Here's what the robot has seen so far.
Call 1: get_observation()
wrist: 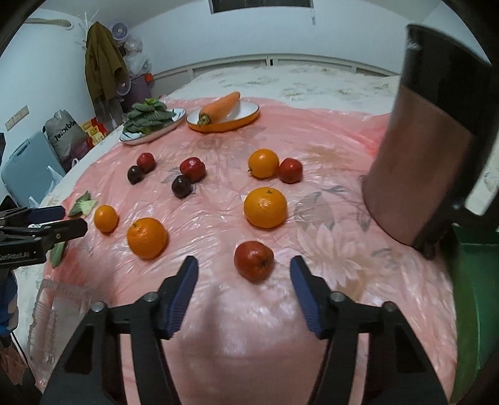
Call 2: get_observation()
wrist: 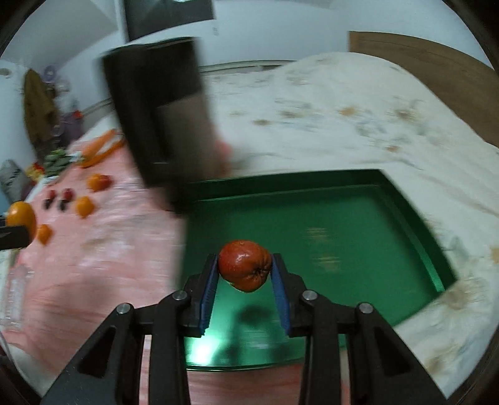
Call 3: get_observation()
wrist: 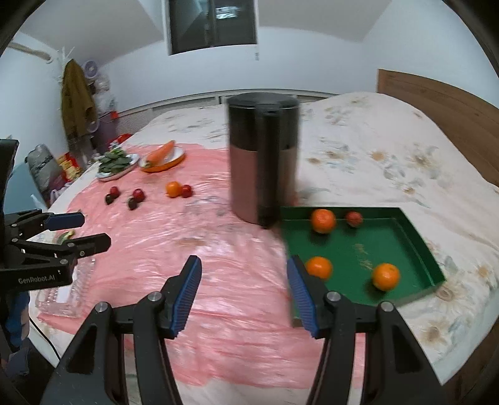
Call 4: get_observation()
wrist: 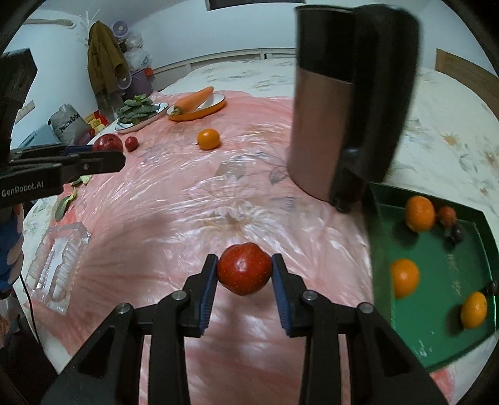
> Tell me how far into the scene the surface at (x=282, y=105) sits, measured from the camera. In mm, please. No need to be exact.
About 403 mm.
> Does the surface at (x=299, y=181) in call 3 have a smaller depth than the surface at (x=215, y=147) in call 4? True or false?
False.
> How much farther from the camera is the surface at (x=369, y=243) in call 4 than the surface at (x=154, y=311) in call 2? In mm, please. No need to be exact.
99 mm.
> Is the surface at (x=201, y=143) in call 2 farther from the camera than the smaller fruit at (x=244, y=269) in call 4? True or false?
True.
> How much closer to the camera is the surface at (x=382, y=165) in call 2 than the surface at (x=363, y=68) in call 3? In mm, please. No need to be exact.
1072 mm.
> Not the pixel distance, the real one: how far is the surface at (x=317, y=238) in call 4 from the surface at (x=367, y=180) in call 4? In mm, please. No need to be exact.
About 80 mm.
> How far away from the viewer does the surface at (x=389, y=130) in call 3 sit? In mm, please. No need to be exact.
About 584 mm.
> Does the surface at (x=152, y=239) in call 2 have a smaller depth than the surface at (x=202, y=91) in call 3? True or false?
True.
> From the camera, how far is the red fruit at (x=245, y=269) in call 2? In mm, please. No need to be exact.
About 100 mm.
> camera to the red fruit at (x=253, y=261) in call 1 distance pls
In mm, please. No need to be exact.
About 145 mm.
